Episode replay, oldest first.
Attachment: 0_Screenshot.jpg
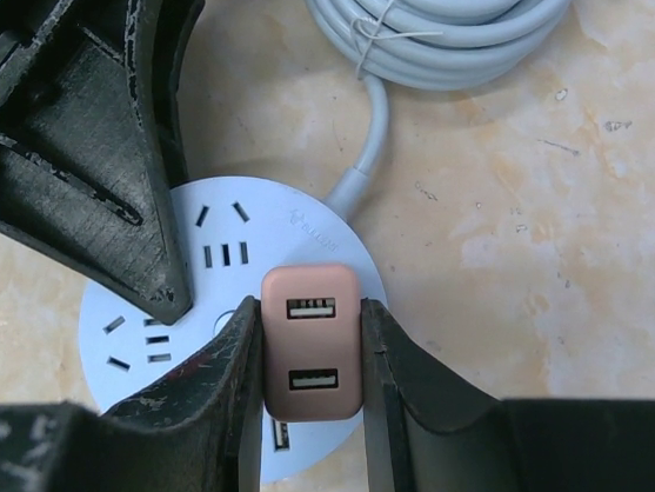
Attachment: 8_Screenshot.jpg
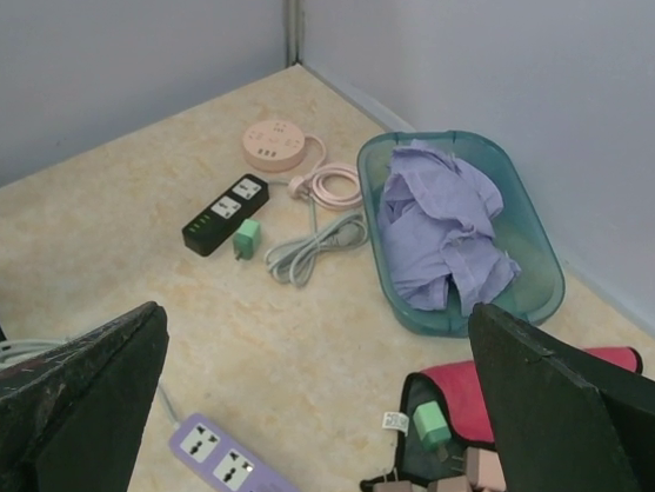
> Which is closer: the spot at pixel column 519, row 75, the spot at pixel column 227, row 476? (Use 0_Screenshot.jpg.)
The spot at pixel column 227, row 476.
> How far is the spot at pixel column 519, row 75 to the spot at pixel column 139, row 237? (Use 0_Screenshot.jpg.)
16.1 cm.
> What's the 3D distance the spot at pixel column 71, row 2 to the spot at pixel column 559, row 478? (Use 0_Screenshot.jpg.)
15.4 cm.
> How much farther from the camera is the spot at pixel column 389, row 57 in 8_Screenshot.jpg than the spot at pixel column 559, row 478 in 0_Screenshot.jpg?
87.9 cm.
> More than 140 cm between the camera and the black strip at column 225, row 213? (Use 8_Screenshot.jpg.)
No.
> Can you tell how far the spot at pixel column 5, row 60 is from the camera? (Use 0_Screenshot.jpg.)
13.4 cm.
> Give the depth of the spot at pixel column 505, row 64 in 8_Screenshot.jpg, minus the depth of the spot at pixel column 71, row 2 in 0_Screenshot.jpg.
60.3 cm.
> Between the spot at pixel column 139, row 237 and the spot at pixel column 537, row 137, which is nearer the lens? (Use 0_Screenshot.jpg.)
The spot at pixel column 139, row 237.
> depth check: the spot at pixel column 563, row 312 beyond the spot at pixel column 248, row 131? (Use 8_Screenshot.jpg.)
No.
